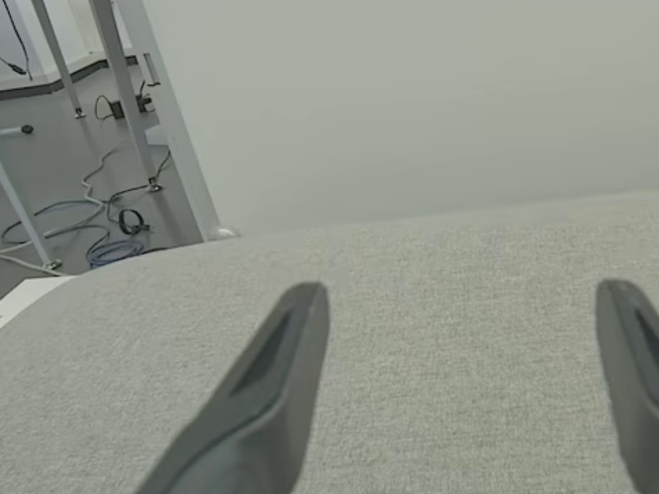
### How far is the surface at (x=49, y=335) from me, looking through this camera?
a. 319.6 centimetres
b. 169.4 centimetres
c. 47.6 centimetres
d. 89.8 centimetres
c

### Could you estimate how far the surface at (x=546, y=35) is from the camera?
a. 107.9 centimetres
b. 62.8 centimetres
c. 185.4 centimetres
b

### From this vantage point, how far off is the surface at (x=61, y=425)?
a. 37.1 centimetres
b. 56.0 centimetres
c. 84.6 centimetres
a

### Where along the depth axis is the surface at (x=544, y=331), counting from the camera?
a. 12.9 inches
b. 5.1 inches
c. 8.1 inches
a

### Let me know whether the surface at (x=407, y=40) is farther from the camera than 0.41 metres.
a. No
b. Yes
b

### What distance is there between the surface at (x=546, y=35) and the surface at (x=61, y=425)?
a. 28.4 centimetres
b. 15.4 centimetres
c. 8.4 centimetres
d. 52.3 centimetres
d

